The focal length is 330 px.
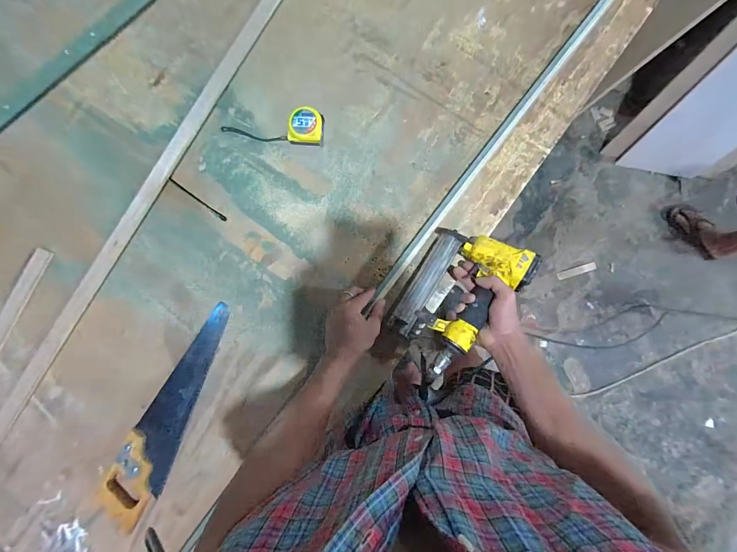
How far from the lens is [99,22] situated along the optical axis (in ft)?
2.21

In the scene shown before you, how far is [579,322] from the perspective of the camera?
1.37 meters

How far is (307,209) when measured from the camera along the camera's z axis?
632 mm

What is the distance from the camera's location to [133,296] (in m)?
0.63

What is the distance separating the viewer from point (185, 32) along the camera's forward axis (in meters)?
0.67

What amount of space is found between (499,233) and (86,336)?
1402 millimetres

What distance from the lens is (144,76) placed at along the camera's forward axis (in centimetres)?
66.7

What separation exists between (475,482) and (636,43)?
148.4 centimetres

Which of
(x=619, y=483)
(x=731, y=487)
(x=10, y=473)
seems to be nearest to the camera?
(x=619, y=483)

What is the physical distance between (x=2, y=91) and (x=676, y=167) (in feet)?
7.06

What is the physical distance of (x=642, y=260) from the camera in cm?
138.1

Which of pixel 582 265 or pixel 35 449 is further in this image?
pixel 582 265

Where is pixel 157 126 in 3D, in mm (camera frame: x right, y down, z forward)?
(-418, -296, 643)

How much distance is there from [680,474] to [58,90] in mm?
2287

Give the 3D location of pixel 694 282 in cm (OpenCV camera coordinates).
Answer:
(134.7, 2.5, 134.5)

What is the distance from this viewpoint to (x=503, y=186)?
24.15 inches

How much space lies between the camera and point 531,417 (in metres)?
0.42

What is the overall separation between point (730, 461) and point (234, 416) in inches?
72.12

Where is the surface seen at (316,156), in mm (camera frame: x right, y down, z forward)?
(-102, -235, 637)

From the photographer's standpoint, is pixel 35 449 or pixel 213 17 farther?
pixel 213 17

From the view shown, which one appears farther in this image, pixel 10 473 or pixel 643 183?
pixel 643 183

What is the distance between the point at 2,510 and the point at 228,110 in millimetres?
875

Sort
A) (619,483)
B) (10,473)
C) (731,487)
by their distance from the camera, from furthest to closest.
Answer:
(731,487) → (10,473) → (619,483)
